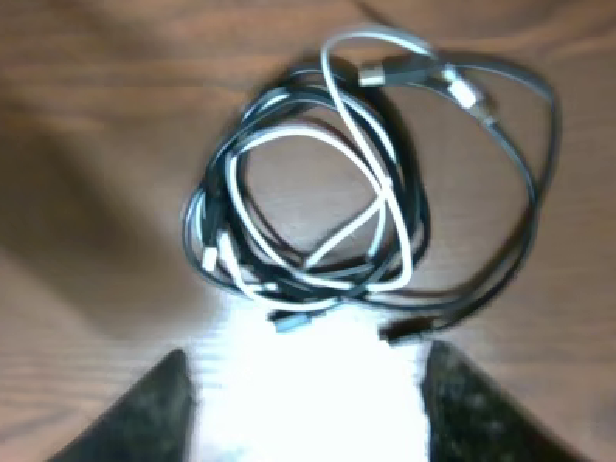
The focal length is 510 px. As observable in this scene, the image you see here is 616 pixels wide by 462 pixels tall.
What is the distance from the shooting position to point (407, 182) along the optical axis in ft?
0.875

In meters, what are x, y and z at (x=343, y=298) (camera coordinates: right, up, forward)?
(0.020, -0.038, 0.284)

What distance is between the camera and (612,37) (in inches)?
9.58

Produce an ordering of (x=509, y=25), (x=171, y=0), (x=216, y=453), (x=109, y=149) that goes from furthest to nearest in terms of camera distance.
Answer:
(x=216, y=453) > (x=109, y=149) > (x=171, y=0) > (x=509, y=25)

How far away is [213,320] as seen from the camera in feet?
1.003

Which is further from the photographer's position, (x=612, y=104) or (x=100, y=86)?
(x=100, y=86)

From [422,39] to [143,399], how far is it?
9.27 inches

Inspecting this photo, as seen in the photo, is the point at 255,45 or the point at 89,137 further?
the point at 89,137

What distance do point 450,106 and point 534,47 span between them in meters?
0.049

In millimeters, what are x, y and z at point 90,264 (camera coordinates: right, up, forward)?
(-135, -21, 310)

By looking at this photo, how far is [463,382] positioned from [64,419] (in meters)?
0.336

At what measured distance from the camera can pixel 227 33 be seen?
10.60 inches

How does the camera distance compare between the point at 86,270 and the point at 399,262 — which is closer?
the point at 399,262

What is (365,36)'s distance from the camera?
10.19 inches

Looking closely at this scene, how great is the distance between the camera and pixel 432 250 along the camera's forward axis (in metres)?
0.278

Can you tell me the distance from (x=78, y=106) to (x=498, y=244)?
0.251m

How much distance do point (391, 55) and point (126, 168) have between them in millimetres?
164

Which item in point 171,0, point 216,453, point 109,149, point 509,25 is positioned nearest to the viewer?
point 509,25

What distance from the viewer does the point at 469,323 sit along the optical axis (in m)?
0.283

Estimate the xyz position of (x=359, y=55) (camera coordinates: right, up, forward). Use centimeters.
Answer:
(2.7, 9.3, 26.2)

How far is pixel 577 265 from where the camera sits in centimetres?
26.8

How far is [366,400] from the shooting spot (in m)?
0.302

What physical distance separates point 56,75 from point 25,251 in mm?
113
